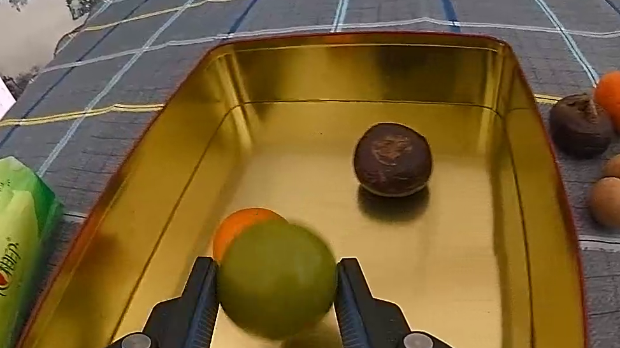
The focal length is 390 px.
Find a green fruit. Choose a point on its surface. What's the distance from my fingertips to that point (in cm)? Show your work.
Where the fingertips would meet: at (275, 271), depth: about 13.1 cm
Green fruit: at (277, 278), depth: about 9.4 cm
Ahead = object depth - fingertip depth = 9.4 - 13.1 = -3.7 cm
Right of the fingertips: about 0.1 cm
Down from the fingertips: about -0.8 cm
Straight-line distance = sqrt(ahead^2 + right^2 + down^2) = sqrt((-3.7)^2 + 0.1^2 + (-0.8)^2) = 3.8 cm
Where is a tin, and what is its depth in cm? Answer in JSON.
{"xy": [559, 221], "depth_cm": 10.8}
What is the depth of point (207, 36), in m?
0.373
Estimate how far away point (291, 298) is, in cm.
9.4
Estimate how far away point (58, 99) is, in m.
0.362
